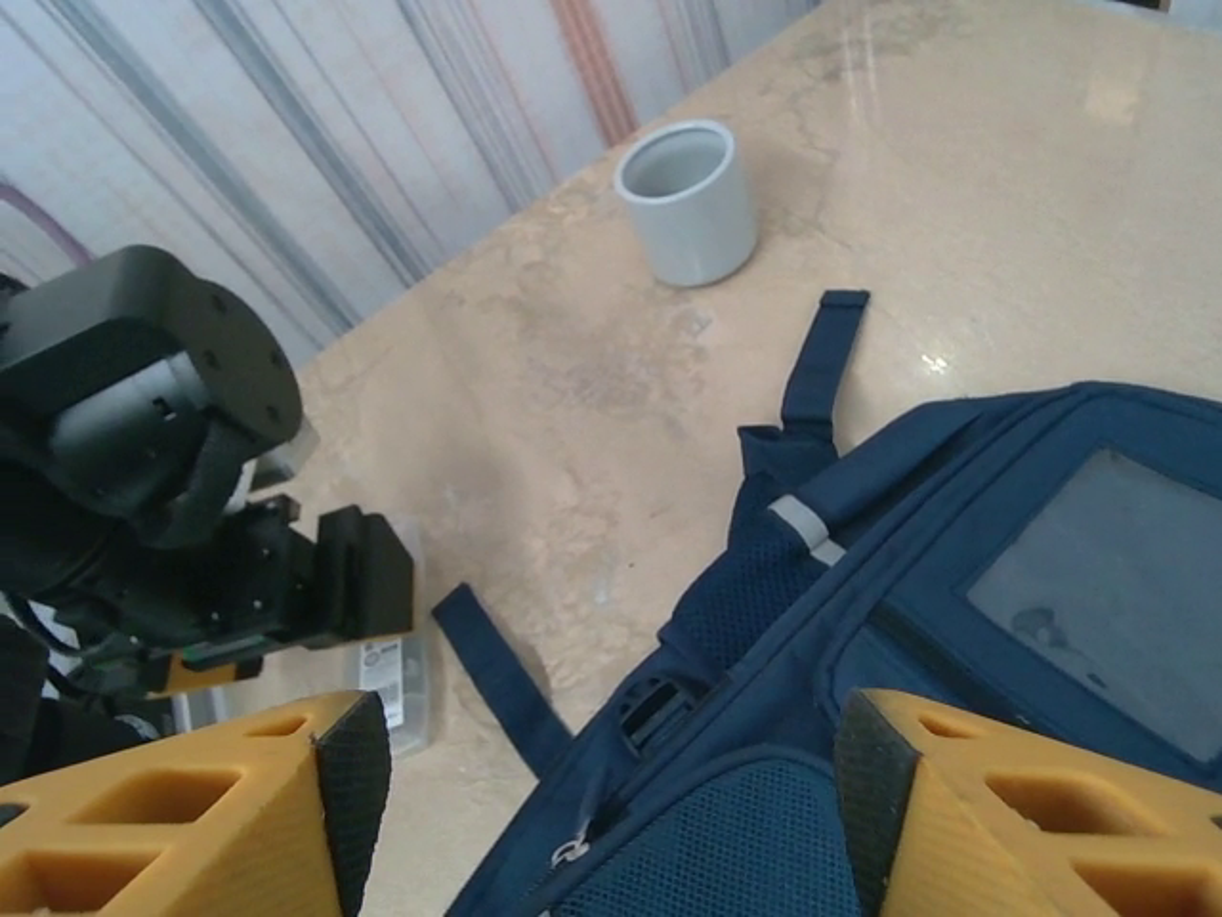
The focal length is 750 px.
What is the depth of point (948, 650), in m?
0.24
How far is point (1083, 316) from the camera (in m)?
0.37
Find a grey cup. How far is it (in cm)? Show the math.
Pixel: (707, 228)
Edge pixels: (660, 131), (725, 275)
Apparent size = sqrt((725 - 660)^2 + (275 - 131)^2) = 158 px
Real size: about 9.9 cm
Depth = focal length * real size / apparent size = 750 * 9.9 / 158 = 47.0 cm
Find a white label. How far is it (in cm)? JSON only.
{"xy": [379, 660], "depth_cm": 38.4}
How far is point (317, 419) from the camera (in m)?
0.55
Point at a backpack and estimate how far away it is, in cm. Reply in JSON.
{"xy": [1003, 558], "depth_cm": 25.6}
